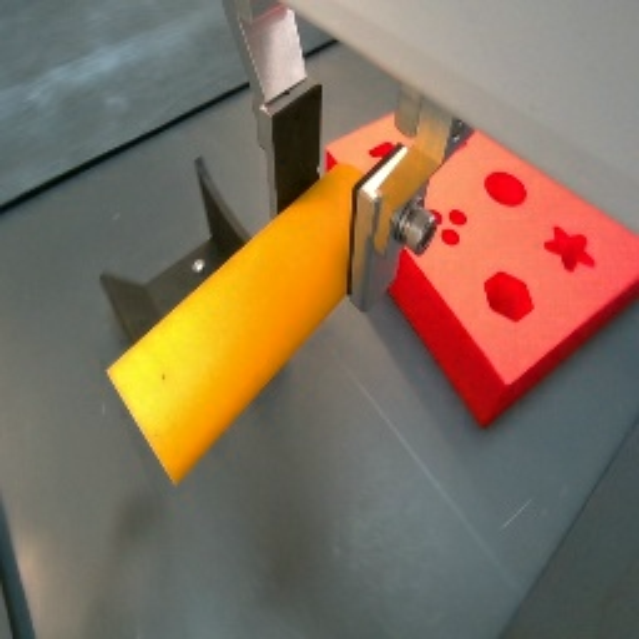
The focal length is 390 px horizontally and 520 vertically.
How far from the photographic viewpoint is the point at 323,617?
23.7 centimetres

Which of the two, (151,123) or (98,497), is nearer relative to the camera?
(98,497)

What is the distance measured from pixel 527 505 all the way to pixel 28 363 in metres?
0.395

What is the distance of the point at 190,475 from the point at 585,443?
290 millimetres

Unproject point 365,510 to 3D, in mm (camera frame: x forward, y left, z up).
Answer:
(266, -37, -98)

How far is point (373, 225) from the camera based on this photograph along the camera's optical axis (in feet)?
0.393

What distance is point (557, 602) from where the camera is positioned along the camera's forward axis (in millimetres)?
222

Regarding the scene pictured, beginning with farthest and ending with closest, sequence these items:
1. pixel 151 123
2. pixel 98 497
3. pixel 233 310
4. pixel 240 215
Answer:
pixel 151 123, pixel 240 215, pixel 98 497, pixel 233 310

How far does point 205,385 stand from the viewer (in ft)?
0.395

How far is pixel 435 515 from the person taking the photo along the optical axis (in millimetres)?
264

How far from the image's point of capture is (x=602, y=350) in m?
0.323

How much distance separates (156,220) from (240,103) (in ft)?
0.584

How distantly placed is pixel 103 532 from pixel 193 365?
199 millimetres

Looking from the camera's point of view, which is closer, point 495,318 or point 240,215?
point 495,318

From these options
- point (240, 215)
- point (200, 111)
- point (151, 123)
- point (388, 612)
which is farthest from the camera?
point (200, 111)

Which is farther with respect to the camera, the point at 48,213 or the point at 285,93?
the point at 48,213

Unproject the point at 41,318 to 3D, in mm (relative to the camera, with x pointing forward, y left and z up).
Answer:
(342, 241, 1)

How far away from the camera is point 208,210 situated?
348 mm

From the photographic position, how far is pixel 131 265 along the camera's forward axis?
37.0 cm

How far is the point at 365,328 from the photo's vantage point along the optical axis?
33.6cm

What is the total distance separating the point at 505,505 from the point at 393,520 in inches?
3.10

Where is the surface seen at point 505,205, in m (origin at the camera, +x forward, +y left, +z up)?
(0.365, -0.182, 0.080)

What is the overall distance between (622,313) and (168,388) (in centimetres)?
38.8
